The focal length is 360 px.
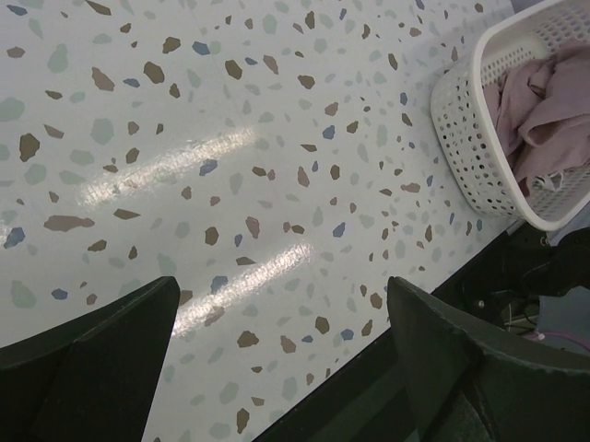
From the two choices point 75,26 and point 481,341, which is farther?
point 75,26

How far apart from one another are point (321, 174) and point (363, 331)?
17.1 centimetres

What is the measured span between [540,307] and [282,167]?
447mm

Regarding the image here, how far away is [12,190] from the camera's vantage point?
9.79 inches

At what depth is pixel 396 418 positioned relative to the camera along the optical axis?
1.269 ft

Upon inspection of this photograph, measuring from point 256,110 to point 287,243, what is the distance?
0.427 feet

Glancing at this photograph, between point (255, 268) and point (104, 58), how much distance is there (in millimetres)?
212

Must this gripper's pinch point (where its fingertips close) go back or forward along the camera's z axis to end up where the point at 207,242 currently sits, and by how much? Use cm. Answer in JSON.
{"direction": "forward", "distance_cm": 16.2}

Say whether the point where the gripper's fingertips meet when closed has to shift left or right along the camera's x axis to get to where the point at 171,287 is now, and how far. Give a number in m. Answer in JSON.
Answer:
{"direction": "left", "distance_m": 0.043}

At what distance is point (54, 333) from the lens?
86 mm

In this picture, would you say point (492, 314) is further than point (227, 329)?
Yes

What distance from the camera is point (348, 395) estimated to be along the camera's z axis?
0.362 metres

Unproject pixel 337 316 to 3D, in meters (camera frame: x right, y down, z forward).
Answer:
(0.037, 0.094, 0.365)

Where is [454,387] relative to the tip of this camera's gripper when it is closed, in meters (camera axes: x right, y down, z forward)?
(0.045, 0.015, -0.063)

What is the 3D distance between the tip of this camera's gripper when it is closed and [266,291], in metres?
0.189

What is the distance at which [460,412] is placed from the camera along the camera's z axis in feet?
0.271

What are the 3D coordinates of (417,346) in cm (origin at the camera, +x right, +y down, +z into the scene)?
(3.6, 3.8, 11.1)

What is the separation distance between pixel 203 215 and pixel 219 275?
0.055 m

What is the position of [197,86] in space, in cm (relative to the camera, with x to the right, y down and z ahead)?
(-9.1, -12.2, 31.5)

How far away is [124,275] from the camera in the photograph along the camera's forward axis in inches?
10.94

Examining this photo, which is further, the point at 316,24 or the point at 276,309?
the point at 316,24

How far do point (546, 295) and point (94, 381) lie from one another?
1.563ft

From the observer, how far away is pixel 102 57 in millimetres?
281

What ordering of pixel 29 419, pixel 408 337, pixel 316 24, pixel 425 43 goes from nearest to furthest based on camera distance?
pixel 29 419, pixel 408 337, pixel 316 24, pixel 425 43

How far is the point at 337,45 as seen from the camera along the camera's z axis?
391mm

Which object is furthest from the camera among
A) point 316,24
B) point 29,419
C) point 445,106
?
point 445,106

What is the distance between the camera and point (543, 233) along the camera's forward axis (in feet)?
1.731
